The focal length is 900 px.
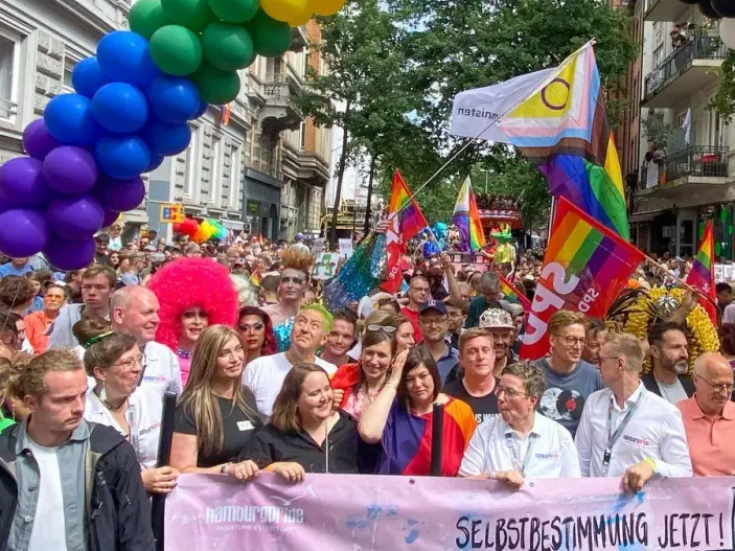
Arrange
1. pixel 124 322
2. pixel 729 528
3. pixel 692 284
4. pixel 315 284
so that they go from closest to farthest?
pixel 729 528
pixel 124 322
pixel 692 284
pixel 315 284

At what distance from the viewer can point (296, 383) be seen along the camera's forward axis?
4191 mm

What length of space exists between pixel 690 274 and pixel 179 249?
31.3 feet

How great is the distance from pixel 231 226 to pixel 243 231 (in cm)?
45

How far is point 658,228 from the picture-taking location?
4229 cm

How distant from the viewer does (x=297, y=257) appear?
7915 millimetres

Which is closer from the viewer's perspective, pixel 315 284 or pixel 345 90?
pixel 315 284

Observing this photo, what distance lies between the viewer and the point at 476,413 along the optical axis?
453 cm

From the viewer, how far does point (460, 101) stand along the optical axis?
10.4 meters

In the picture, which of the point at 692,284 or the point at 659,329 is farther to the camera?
the point at 692,284

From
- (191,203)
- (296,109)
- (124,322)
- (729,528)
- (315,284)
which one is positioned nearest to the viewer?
(729,528)

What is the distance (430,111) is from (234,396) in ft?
86.5

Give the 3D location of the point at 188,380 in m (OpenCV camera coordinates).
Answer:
(-0.83, 0.50, 4.42)

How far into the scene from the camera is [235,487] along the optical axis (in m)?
4.05

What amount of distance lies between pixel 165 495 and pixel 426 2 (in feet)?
94.4

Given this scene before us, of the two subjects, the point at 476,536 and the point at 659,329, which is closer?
the point at 476,536

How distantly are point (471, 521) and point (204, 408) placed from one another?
1346mm

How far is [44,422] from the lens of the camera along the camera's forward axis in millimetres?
3311

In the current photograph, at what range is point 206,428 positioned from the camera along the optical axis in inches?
168

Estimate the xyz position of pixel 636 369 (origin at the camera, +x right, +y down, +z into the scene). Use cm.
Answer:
(132, 46, 427)

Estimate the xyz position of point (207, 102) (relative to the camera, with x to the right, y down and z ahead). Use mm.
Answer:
(-1063, -1173, 6419)

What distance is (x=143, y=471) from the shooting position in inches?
162

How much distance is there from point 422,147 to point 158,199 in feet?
38.8
